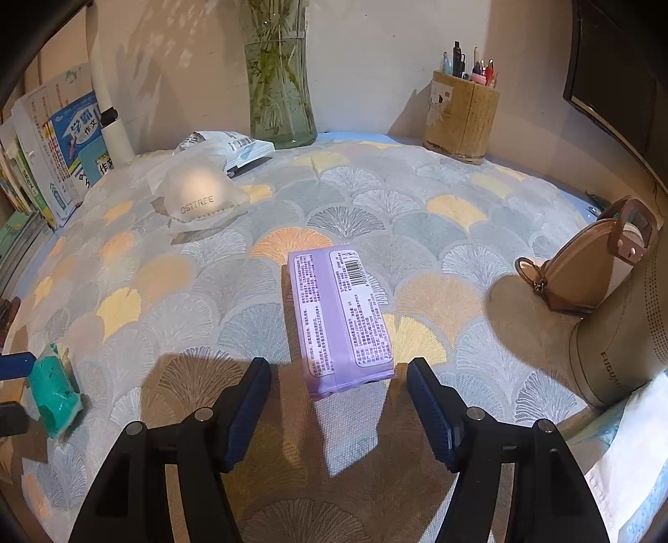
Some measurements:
Prompt: If the camera moved only as far as the purple tissue pack is away, would it still fall short of the crumpled packet at 230,144?
Response: Yes

Prompt: In the camera image, the crumpled packet at 230,144 is absent from which side of the purple tissue pack: left or right?
Response: Right

Prompt: Moving sideways, through which edge could the pen holder at 461,117 leave the frame after the shorter trip: left or right?
Response: Right

Prompt: If you ran np.fliplr on the photo, which side would the pen holder at 461,117 appear on, left or right?
Response: Left

Prompt: Starting at the purple tissue pack in the picture, which direction, left or right, leads horizontally to the crumpled packet at 230,144?
Response: Left

Prompt: Suppose the gripper picks items starting from the bottom of the frame and working up. Which of the crumpled packet at 230,144 or the purple tissue pack does it pick second?
Response: The crumpled packet

